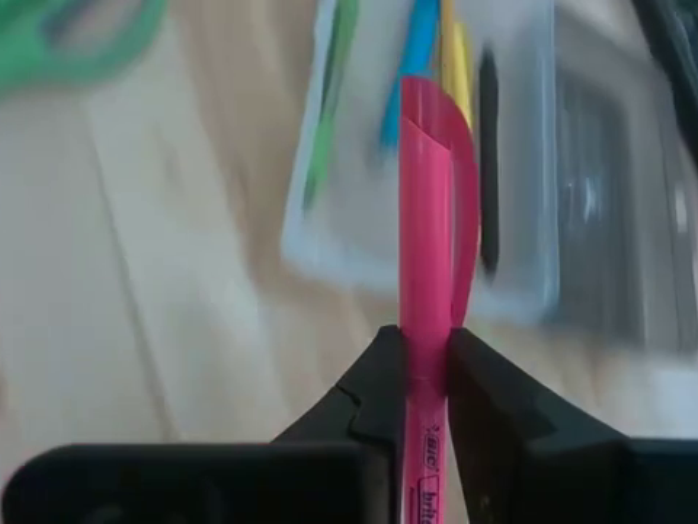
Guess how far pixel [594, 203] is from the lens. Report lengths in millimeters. Approximately 307 mm.
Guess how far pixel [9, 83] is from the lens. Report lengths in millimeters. Approximately 175 mm.
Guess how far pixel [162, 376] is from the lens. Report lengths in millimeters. Approximately 176 mm.
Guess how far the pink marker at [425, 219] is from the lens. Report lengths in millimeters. Approximately 95 mm.
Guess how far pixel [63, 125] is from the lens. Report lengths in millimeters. Approximately 183 mm.
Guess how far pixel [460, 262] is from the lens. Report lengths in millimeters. Approximately 99 mm.
